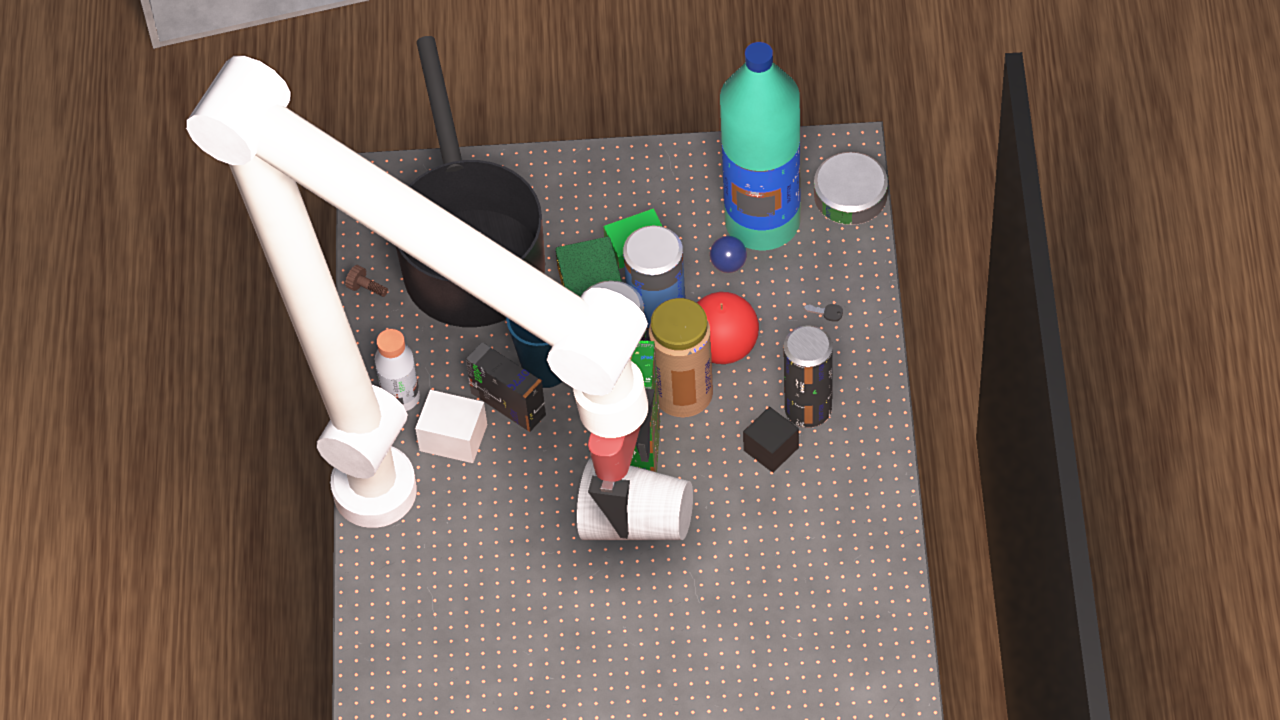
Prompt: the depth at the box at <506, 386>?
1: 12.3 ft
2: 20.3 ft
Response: 1: 12.3 ft

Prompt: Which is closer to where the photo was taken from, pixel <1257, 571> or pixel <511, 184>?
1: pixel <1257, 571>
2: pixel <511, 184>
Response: 2: pixel <511, 184>

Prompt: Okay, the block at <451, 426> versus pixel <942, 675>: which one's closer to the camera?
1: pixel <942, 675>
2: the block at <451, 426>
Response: 2: the block at <451, 426>

